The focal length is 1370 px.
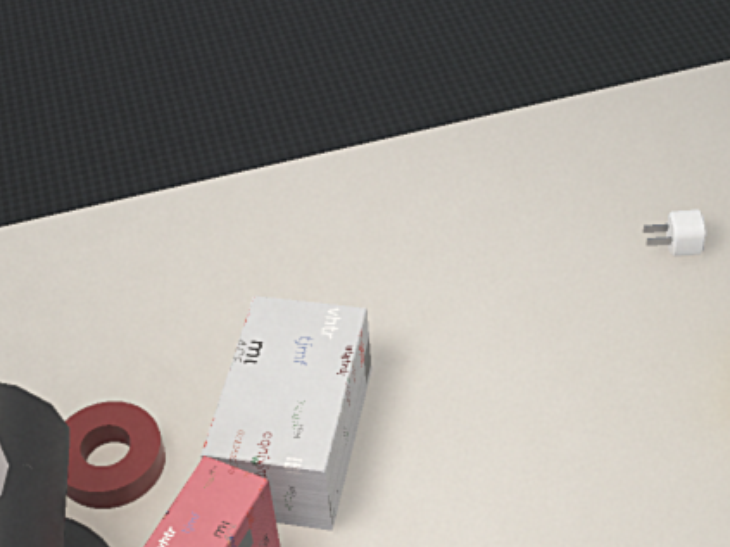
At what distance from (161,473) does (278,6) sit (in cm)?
156.1

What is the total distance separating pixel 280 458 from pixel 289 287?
0.203 m

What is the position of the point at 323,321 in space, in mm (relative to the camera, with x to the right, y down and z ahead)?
(-26, 30, 851)

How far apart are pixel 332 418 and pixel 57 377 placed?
22.1 centimetres

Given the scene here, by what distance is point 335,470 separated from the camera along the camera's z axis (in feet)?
2.651

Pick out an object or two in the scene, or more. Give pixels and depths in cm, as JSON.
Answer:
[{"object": "plug", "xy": [680, 233], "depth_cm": 94.1}, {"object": "box", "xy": [295, 404], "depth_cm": 80.8}]

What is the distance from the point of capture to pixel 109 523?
2.729 ft

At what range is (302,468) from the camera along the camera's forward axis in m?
0.777

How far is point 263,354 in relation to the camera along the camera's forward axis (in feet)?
2.741

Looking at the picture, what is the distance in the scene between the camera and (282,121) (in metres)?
2.102

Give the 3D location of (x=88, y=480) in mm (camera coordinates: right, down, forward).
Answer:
(-170, 127, 832)

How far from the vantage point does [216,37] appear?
225.7 centimetres

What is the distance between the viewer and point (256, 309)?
86.1 cm

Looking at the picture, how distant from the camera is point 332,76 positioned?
2170mm
